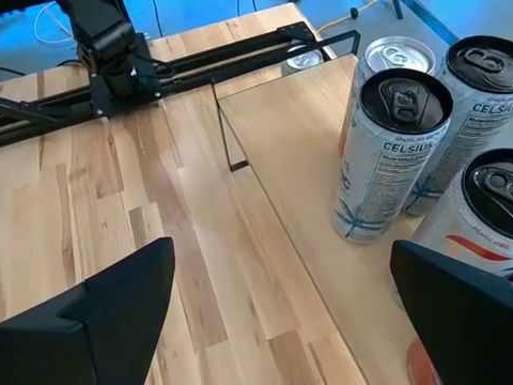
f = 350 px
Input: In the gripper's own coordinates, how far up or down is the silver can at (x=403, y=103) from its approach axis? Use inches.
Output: up: 1.3 inches
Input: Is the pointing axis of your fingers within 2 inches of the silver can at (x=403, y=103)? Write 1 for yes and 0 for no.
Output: 0
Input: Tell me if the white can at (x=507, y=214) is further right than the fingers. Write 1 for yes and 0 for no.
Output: 1
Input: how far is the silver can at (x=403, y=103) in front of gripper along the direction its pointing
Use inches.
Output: approximately 4.6 inches
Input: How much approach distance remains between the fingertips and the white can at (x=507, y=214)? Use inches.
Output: approximately 2.2 inches
